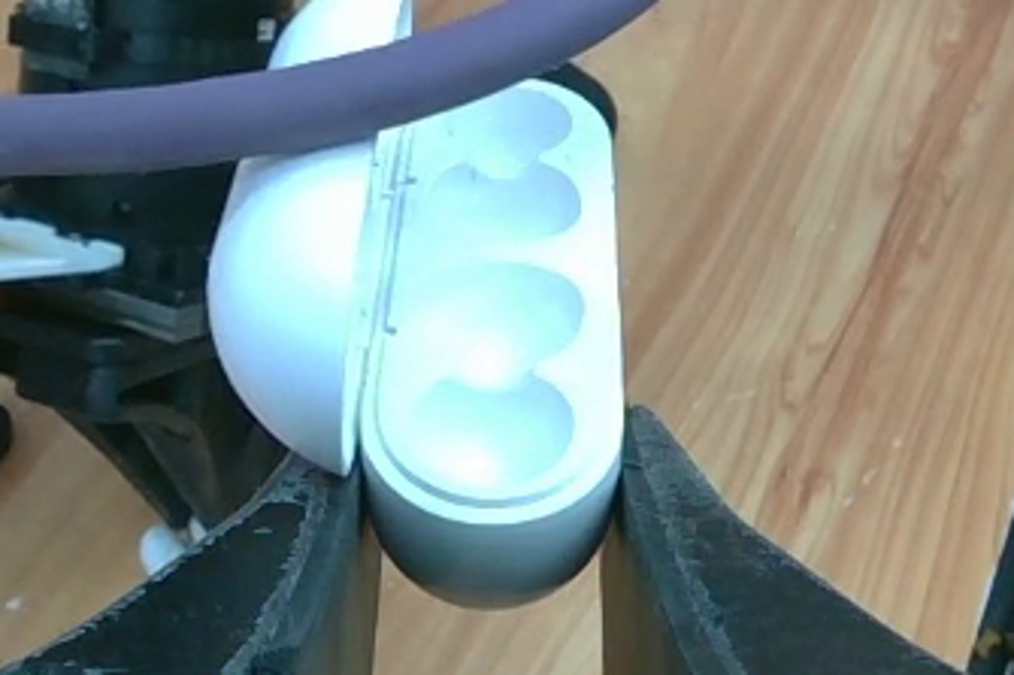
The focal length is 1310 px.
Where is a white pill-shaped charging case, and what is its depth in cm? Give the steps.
Pixel: (416, 243)
Edges: (221, 359), (620, 338)
Apparent size = sqrt((620 - 221)^2 + (359 - 338)^2) = 400 px
True size ≈ 3.7 cm
Depth = focal length * true size / apparent size = 1310 * 3.7 / 400 = 12.1 cm
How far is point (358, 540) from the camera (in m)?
0.11
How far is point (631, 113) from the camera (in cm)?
47.4
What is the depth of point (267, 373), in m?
0.11
